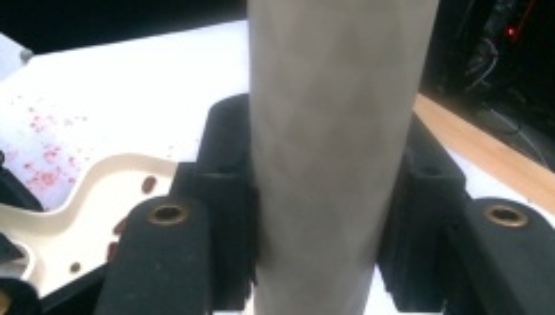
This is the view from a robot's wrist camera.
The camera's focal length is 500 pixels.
In this photo, of the surface at (295, 213) and the surface at (503, 74), the more distant one is the surface at (503, 74).
Of the surface at (300, 85) and the surface at (21, 106), the one nearer the lens is the surface at (300, 85).
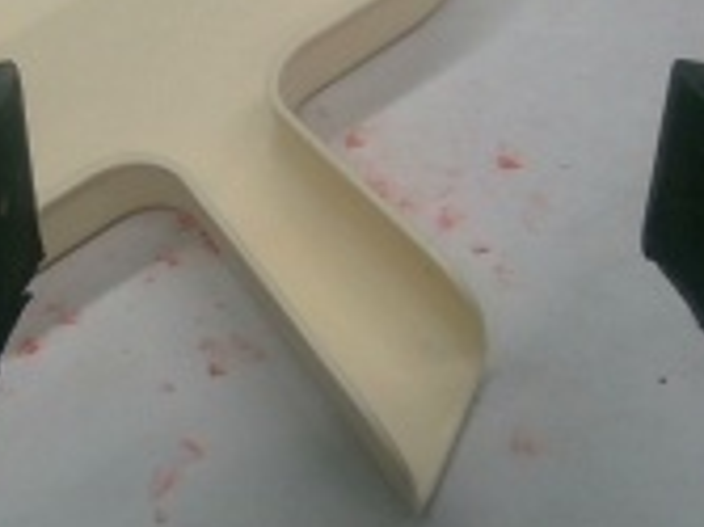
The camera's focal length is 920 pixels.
In this photo, of the surface at (141, 170) and the surface at (621, 415), the more distant one is the surface at (141, 170).
Of the surface at (491, 259) and the surface at (200, 40), the one nearer the lens is the surface at (491, 259).
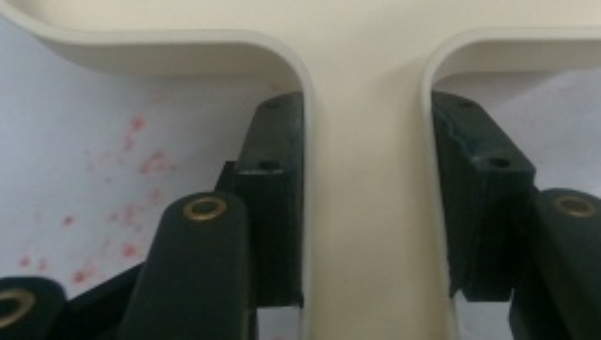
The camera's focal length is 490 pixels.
In this photo, of the surface at (367, 307) and the surface at (128, 135), the more distant one is the surface at (128, 135).
Of the surface at (258, 92) and the surface at (313, 5), the one nearer the lens is the surface at (313, 5).
